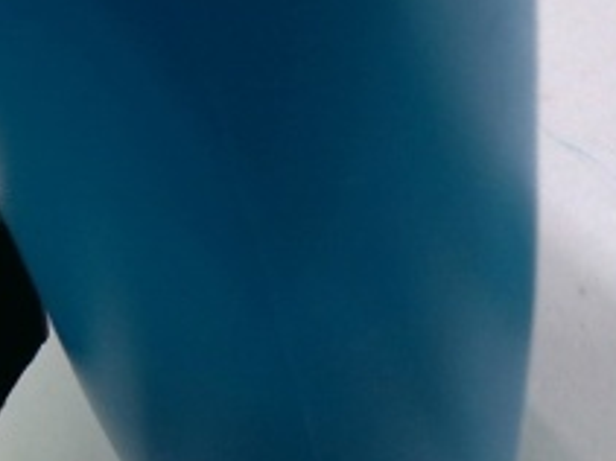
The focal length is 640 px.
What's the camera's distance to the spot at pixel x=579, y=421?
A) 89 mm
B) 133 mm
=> B
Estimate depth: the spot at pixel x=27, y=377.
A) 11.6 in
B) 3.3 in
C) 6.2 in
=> C
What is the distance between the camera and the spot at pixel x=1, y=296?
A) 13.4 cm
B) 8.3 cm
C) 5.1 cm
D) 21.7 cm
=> B
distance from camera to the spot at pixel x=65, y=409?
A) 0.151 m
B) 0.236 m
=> A
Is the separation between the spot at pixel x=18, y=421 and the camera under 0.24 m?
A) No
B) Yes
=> B
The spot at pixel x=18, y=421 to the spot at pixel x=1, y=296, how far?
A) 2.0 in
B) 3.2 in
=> B
